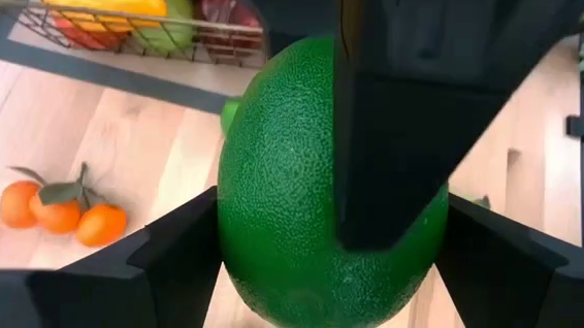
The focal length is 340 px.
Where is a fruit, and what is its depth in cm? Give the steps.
Pixel: (17, 216)
Edge pixels: (16, 228), (21, 181)
Size in pixels = √((21 - 16)² + (228 - 181)²) = 47 px
True size ≈ 4.2 cm
Depth = focal length × true size / size in pixels = 340 × 4.2 / 47 = 30.4 cm
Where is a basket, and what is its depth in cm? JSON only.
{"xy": [227, 43], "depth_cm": 36.0}
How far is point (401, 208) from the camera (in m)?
0.06
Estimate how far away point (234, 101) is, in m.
0.34
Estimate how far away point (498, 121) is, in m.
0.40
